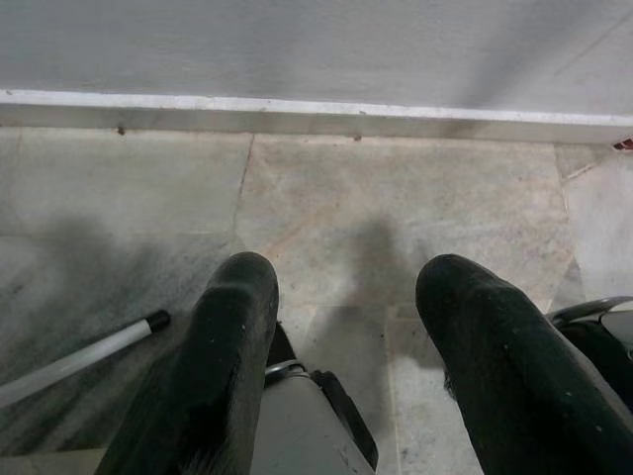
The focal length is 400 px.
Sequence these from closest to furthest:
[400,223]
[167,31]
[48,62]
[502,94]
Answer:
[167,31] → [48,62] → [502,94] → [400,223]

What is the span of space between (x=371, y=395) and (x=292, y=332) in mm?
164

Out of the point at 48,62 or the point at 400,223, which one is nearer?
the point at 48,62

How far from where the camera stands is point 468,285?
3.25 inches

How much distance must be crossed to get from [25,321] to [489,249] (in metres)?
0.768

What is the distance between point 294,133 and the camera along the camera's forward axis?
0.694m

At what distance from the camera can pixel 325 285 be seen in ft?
2.193

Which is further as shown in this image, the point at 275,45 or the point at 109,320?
the point at 109,320

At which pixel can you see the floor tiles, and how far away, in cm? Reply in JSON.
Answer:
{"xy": [396, 198], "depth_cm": 70.4}

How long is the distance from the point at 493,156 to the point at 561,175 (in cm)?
14.1

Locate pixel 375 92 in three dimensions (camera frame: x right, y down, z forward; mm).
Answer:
(81, -213, 583)

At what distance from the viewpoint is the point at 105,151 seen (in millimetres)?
655

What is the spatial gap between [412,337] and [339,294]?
5.65 inches

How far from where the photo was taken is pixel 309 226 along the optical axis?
0.678 m

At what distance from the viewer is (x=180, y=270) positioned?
0.645 meters

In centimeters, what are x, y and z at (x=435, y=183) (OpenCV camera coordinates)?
(20.7, -9.8, 71.7)

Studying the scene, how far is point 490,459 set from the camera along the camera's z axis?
0.072 metres

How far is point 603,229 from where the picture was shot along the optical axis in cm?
75.0
